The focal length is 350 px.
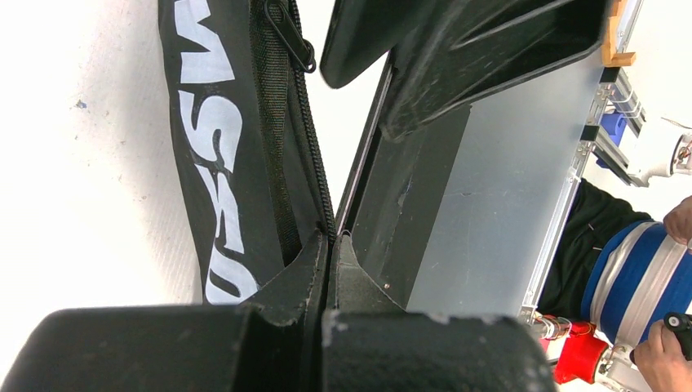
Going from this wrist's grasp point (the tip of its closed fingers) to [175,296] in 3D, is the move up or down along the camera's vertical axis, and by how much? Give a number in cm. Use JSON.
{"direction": "down", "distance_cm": 5.9}

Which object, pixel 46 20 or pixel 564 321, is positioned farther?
pixel 564 321

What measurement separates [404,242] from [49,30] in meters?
0.37

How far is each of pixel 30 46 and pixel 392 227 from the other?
1.121 ft

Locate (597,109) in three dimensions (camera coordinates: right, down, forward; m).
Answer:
(0.509, -0.182, 0.701)

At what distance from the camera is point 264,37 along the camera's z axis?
0.12m

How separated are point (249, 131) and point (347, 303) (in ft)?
0.30

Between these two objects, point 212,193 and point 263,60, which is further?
point 212,193

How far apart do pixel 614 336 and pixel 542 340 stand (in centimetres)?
30.4

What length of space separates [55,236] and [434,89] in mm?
246

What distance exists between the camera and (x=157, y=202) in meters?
0.26

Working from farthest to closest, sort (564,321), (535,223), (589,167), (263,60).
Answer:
1. (589,167)
2. (564,321)
3. (535,223)
4. (263,60)

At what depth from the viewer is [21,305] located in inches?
8.69

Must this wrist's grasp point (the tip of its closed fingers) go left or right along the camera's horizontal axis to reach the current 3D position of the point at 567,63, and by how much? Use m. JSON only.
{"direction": "right", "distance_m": 0.084}

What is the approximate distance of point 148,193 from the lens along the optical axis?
0.821 ft

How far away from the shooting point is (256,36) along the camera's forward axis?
0.12 metres

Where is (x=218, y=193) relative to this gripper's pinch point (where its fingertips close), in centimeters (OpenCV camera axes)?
(-5.8, -2.1, 2.9)

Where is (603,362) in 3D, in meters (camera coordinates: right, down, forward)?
(0.624, 0.388, 0.838)

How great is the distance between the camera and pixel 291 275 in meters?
0.10

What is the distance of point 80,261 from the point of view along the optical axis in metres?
0.23

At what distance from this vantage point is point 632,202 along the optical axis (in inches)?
41.08

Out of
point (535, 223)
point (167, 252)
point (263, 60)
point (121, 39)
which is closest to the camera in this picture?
point (263, 60)

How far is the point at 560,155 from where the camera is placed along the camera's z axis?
65.4 centimetres

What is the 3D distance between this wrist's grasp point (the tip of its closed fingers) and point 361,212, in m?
0.23

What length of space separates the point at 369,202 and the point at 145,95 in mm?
232

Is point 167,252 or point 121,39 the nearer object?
point 121,39

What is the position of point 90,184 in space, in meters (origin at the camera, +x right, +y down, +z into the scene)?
(-0.165, -0.010, 0.228)
